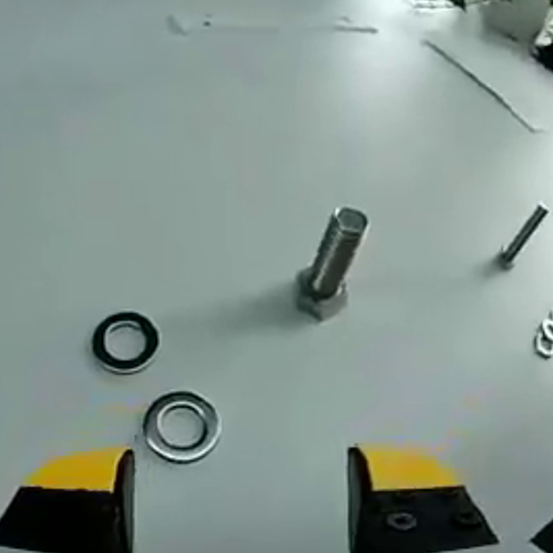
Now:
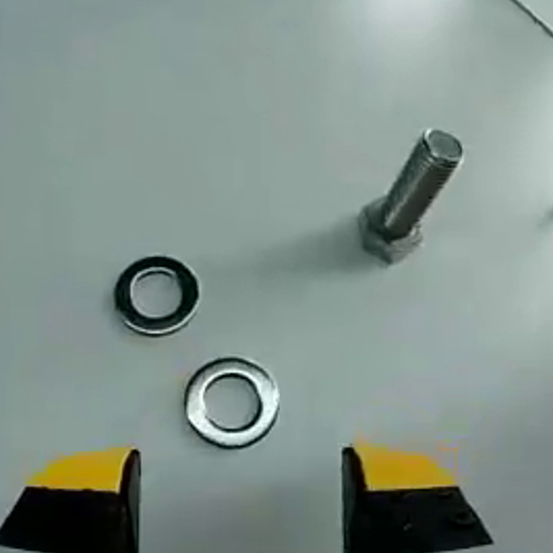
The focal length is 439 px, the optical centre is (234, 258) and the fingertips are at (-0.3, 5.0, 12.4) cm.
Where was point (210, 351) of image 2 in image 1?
[166, 387]
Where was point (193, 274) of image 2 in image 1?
[155, 327]
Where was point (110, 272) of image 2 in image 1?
[88, 323]
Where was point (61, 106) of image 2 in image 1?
[51, 183]
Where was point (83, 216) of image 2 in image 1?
[68, 277]
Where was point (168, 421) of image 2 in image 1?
[132, 440]
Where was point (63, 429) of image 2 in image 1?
[45, 445]
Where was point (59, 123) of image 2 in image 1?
[49, 197]
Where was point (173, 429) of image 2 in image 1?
[136, 446]
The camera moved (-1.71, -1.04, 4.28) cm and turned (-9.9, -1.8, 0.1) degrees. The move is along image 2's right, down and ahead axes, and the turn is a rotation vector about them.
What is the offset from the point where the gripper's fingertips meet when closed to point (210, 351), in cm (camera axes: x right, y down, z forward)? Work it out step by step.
Match in image 1: (166, 387)
Lens distortion: too large to triangulate
Depth by eye ≈ 17.6 cm
Right of the camera = (x - centre x) * depth / focal length = (210 - 234) * 17.6 / 439 = -1.0 cm
Down from the camera = (y - centre y) * depth / focal length = (351 - 258) * 17.6 / 439 = 3.7 cm
From the fingertips = (right, down, depth) - fingertips = (-1.0, 3.7, 17.6) - (-0.3, 5.0, 12.4) = (-0.7, -1.3, 5.2) cm
Would the fingertips close on that exact spot? no
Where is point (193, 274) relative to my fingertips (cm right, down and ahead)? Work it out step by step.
Match in image 1: (155, 327)
Lens distortion: too large to triangulate
Depth by eye ≈ 19.1 cm
Right of the camera = (x - centre x) * depth / focal length = (193 - 234) * 19.1 / 439 = -1.8 cm
Down from the camera = (y - centre y) * depth / focal length = (274 - 258) * 19.1 / 439 = 0.7 cm
From the fingertips = (right, down, depth) - fingertips = (-1.8, 0.7, 19.1) - (-0.3, 5.0, 12.4) = (-1.5, -4.3, 6.7) cm
Would the fingertips close on that exact spot? no
